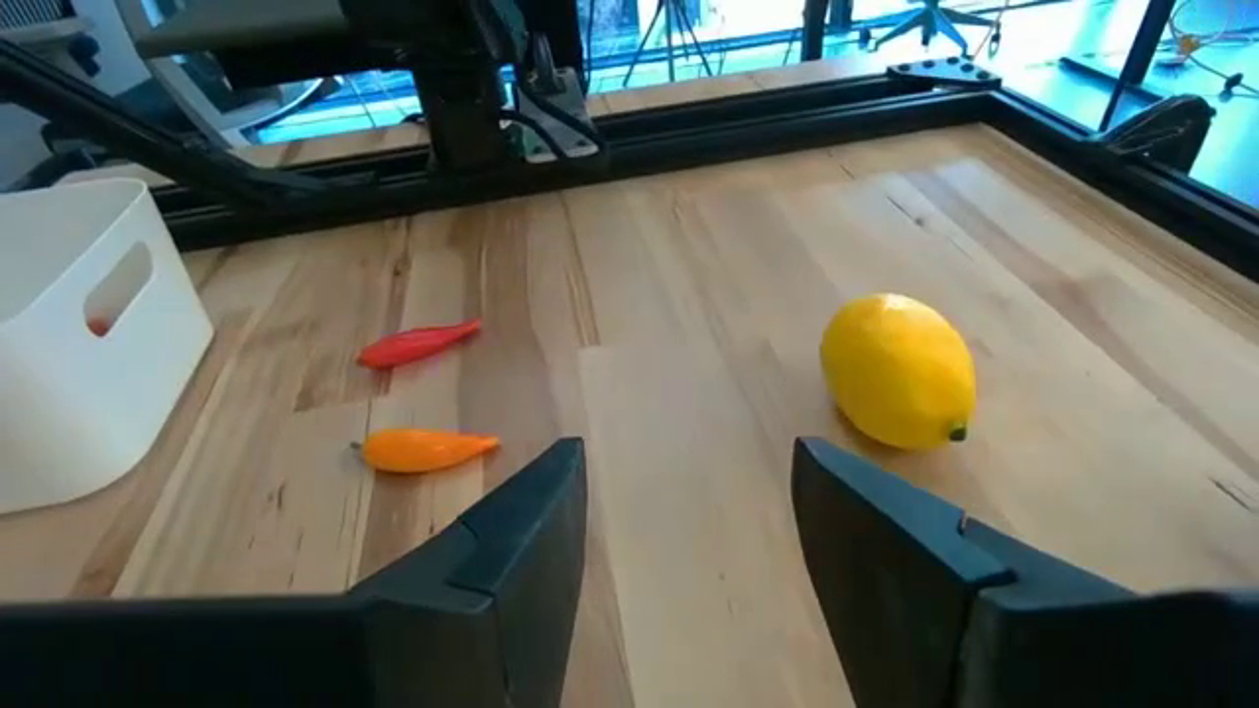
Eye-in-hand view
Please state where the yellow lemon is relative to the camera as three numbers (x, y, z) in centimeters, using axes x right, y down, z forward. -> (9.0, 0.4, 22.2)
